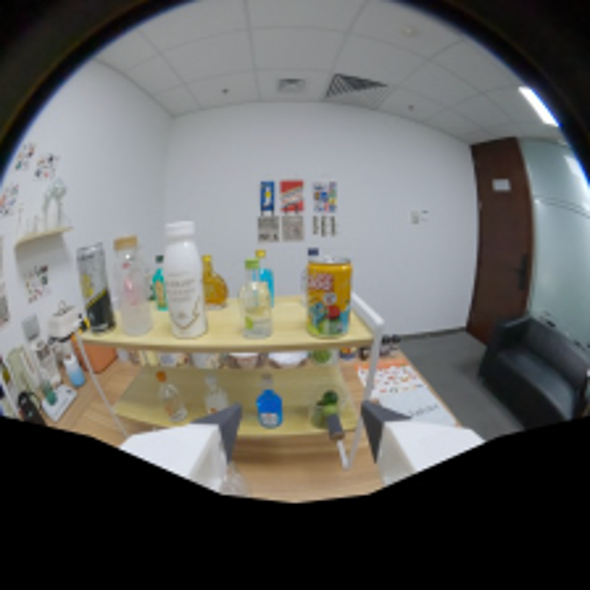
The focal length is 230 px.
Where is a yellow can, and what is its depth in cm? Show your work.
Pixel: (327, 296)
Edge pixels: (329, 262), (329, 335)
Span in the image = 335 - 262 = 73 px
Real span ~ 8.8 cm
Distance = focal length * real span / span in the image = 230 * 8.8 / 73 = 27.7 cm
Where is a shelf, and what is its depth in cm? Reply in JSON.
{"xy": [225, 346], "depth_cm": 26.4}
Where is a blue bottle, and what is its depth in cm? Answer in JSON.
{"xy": [269, 404], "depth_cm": 31.9}
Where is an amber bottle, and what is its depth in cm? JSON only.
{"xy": [212, 283], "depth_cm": 37.4}
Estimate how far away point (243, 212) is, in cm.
191.5
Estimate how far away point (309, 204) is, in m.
1.938
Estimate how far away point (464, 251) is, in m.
2.161
